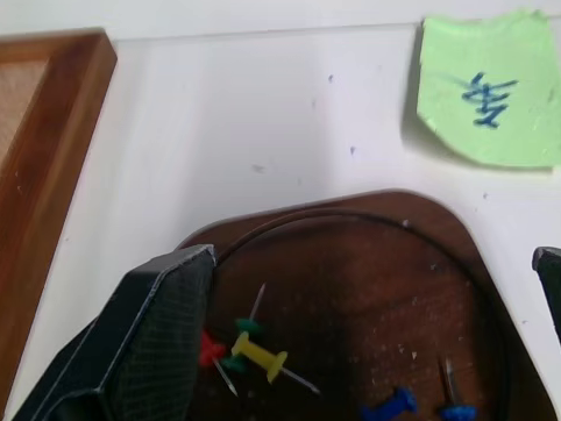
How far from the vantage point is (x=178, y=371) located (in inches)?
3.01

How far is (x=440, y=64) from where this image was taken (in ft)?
0.76

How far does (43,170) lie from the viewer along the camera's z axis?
189 mm

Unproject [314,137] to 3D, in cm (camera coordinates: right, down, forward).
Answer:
(1.6, -3.4, 21.6)

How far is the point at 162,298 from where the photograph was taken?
0.07m

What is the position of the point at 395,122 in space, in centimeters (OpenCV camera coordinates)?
(5.5, -4.2, 21.8)

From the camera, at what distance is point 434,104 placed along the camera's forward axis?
215 mm

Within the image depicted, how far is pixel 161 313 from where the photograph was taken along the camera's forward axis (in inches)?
2.85

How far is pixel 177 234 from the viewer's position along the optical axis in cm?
18.3

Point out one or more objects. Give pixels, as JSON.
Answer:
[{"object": "tray", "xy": [397, 304]}]

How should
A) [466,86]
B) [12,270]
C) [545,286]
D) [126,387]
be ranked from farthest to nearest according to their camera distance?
[466,86] → [12,270] → [545,286] → [126,387]

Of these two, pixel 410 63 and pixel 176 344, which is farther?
pixel 410 63

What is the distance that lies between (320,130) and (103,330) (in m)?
0.17

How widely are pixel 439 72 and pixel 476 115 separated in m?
0.03

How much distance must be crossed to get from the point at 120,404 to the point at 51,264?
5.23 inches

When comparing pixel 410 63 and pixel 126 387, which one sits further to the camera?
pixel 410 63

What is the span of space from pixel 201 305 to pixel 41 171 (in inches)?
5.05

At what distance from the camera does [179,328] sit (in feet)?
0.26
